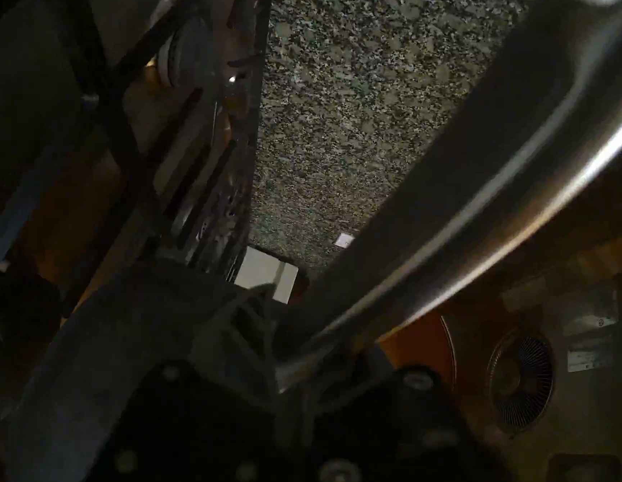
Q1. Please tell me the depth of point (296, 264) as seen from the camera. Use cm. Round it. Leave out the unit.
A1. 113

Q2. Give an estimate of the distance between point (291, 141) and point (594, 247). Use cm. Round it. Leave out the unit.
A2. 54

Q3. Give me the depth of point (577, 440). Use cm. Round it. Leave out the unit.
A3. 51

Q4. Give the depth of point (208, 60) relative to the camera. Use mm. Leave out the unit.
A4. 255

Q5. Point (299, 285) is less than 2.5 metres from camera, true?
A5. yep

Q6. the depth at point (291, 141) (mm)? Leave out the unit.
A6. 604

